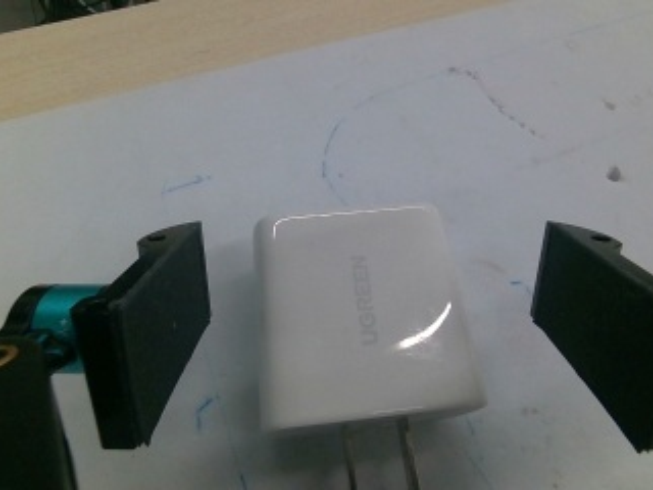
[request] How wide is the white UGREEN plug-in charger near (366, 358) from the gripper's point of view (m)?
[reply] ~0.045 meters
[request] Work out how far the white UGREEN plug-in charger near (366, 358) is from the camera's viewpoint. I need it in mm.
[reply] ~97 millimeters
